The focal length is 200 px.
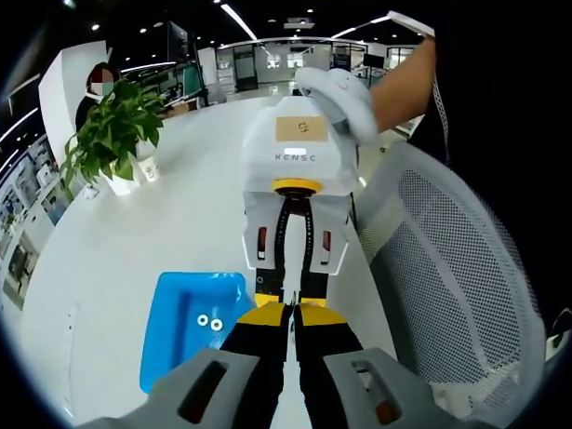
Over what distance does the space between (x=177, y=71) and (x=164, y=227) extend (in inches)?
245.19

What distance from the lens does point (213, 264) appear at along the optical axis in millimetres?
286

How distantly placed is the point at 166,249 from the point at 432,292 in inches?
16.68

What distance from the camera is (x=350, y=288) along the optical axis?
0.24 meters

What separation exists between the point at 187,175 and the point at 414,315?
1.958ft

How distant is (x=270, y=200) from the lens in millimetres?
154

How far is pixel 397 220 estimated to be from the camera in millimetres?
279

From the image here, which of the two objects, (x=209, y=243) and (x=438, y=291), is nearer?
(x=438, y=291)

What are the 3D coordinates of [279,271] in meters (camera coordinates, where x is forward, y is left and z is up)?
(0.153, 0.005, -0.046)

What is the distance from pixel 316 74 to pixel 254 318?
137 millimetres

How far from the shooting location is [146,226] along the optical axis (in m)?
0.36

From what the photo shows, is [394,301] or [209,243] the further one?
[209,243]

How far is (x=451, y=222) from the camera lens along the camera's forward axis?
0.595 feet

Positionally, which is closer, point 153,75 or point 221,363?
point 221,363

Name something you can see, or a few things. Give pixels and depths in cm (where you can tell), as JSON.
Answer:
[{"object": "container", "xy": [176, 338], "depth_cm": 19.2}, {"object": "white mesh chair", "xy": [454, 271]}]

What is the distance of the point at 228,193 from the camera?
0.42m

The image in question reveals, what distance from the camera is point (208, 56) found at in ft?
12.66

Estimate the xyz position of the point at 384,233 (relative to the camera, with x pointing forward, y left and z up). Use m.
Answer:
(0.302, -0.166, -0.031)
